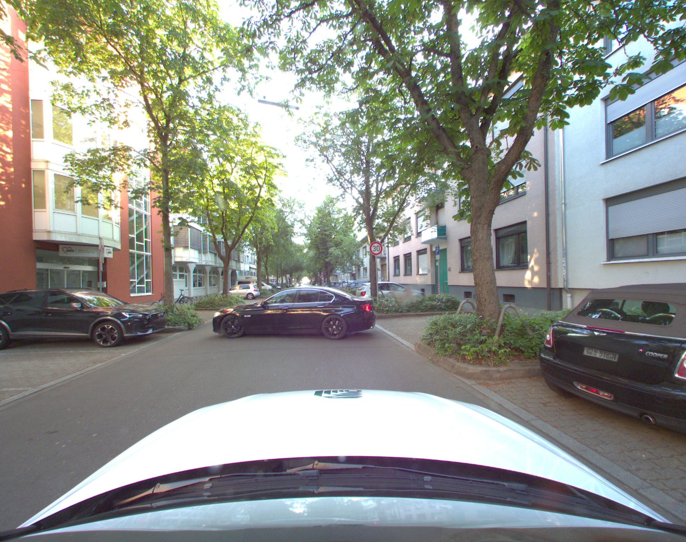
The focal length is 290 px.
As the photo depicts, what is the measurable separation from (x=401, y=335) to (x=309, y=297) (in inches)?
118

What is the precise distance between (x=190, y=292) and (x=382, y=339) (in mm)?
24483

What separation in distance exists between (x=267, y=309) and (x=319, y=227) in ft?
98.5

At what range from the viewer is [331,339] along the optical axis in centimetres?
760

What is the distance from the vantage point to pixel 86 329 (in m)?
7.37

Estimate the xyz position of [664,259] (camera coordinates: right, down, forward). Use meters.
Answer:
(8.06, -0.27, 7.55)

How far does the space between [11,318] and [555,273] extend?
16640 millimetres

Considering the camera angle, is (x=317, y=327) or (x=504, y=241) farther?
(x=504, y=241)

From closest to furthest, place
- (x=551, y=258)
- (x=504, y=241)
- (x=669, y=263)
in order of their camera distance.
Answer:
1. (x=669, y=263)
2. (x=551, y=258)
3. (x=504, y=241)

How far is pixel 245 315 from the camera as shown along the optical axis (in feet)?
26.5

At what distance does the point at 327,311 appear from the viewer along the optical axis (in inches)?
305

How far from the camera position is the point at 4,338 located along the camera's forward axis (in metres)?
7.08

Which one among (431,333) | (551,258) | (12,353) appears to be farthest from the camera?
(551,258)

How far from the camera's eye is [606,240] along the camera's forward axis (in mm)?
9087

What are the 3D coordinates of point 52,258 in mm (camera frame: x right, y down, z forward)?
(-15938, -658, 15397)

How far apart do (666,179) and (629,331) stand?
7554mm

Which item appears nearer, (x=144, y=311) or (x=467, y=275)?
(x=144, y=311)

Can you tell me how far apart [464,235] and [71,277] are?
21956 millimetres

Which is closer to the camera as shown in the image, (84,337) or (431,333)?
(431,333)

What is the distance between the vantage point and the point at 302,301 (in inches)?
321

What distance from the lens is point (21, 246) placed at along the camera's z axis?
10934mm

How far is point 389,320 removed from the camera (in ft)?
36.9

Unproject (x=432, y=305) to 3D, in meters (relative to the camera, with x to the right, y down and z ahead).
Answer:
(3.83, 1.49, 12.62)
